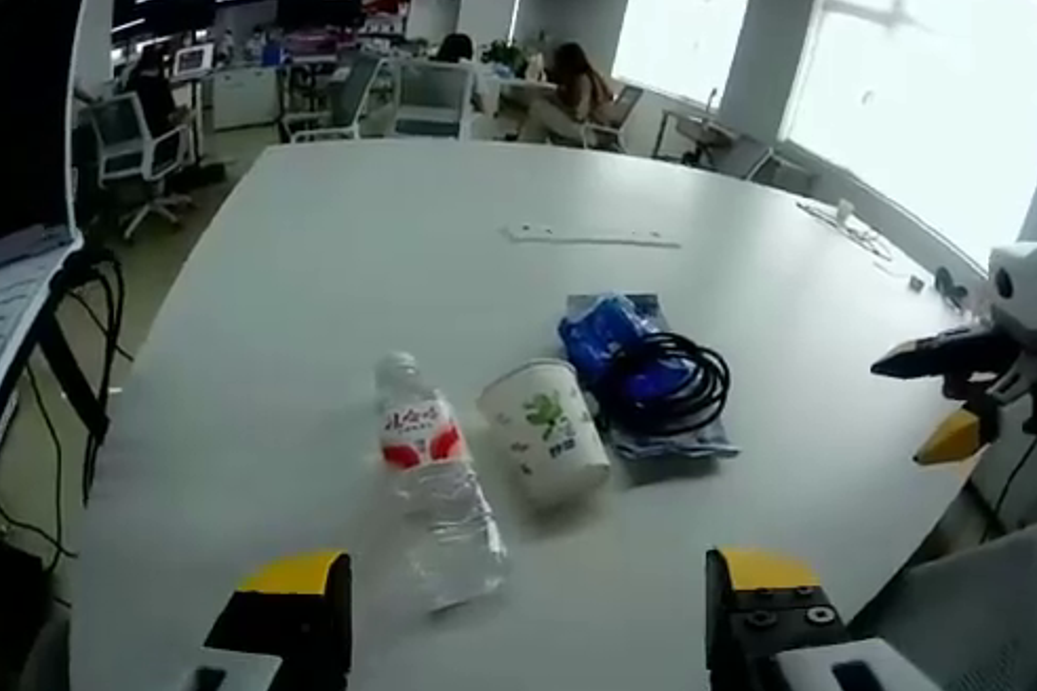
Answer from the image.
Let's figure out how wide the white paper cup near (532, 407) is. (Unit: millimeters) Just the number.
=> 57
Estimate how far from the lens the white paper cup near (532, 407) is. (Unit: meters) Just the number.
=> 0.274
